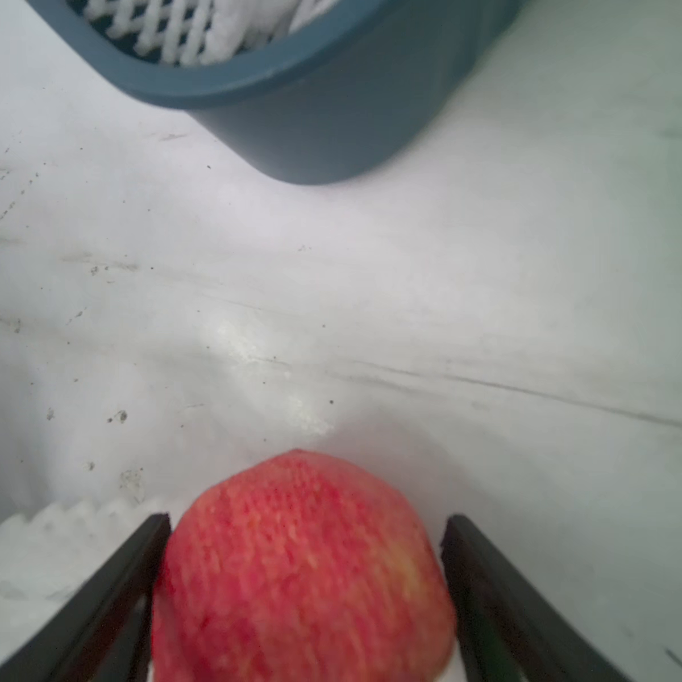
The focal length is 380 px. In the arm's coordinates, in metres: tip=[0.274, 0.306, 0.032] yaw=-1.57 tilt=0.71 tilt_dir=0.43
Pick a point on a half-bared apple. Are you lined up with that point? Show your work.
Half-bared apple: pixel (304, 585)
Going straight down, the gripper lands at: (309, 545)
Gap right in the picture ≈ 0.008 m
Gap up in the picture ≈ 0.002 m
Picture right, in the arm's axes = (cos(yaw), sin(yaw)) = (cos(-1.57), sin(-1.57)) = (0.001, -1.000)
Picture up, in the arm's axes = (-sin(yaw), cos(yaw)) = (1.000, 0.001)
Move = gap right * picture right + gap up * picture up = 0.008 * (0.001, -1.000) + 0.002 * (1.000, 0.001) = (0.002, -0.008) m
New position = tip + move = (0.274, 0.306) + (0.002, -0.008) = (0.276, 0.298) m
Length of the move = sqrt(0.002^2 + (-0.008)^2) = 0.008 m
Lined up (within 0.02 m)? 0.008 < 0.02, so yes
